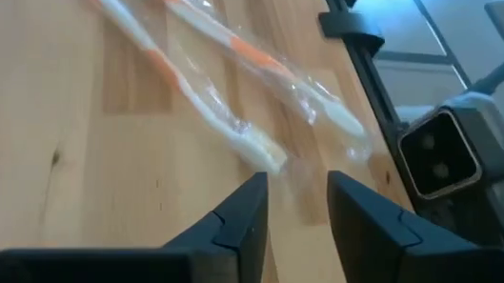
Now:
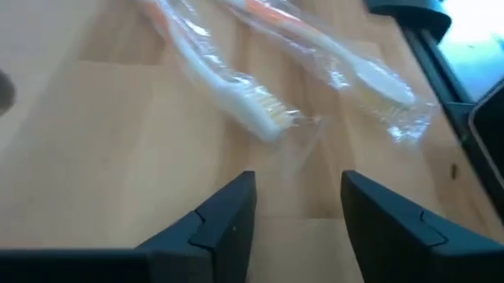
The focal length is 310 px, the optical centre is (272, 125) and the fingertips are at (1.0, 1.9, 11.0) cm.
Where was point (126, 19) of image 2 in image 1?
[126, 61]
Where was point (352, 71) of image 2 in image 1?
[323, 111]
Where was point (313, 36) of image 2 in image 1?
[292, 80]
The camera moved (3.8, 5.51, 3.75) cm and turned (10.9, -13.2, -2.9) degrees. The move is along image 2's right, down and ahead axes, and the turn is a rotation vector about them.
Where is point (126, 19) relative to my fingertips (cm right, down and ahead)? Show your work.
In image 1: (126, 61)
Lens distortion: small
Corrected for the turn = (126, 61) rotated by (-10.9, 13.2, 2.9) degrees = (210, 119)
Parallax in y = 119 - 19 = 100 px
Pixels from centre = 119 - 125 = -6 px
Depth = (focal length · move down - pixels from centre · move ahead) / parallax = (310 · 5.51 - (-6) · 3.75) / 100 = (1708.1 - (-22.5)) / 100 = 1730.6 / 100 = 17.3 cm
Right of the camera ≈ -8.3 cm
Down from the camera ≈ -6.0 cm
Offset = (right, down, depth) - fingertips = (-8.3, -6.0, 17.3) - (1.0, 1.9, 11.0) = (-9.3, -7.9, 6.3) cm
Would closing now pinch that exact spot? no
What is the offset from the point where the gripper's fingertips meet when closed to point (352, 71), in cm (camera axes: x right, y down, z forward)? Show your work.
In image 1: (323, 111)
Lens distortion: small
Corrected for the turn = (323, 111) rotated by (-10.9, 13.2, 2.9) degrees = (401, 176)
Parallax in y = 176 - 71 = 105 px
Pixels from centre = 176 - 125 = 51 px
Depth = (focal length · move down - pixels from centre · move ahead) / parallax = (310 · 5.51 - 51 · 3.75) / 105 = (1708.1 - 191.25) / 105 = 1516.85 / 105 = 14.4 cm
Right of the camera = (x - centre x) · depth / focal length = (352 - 272) · 14.4 / 310 = 3.7 cm
Down from the camera = (y - centre y) · depth / focal length = (71 - 125) · 14.4 / 310 = -2.5 cm
Offset = (right, down, depth) - fingertips = (3.7, -2.5, 14.4) - (1.0, 1.9, 11.0) = (2.7, -4.4, 3.4) cm
Would closing now pinch that exact spot? no
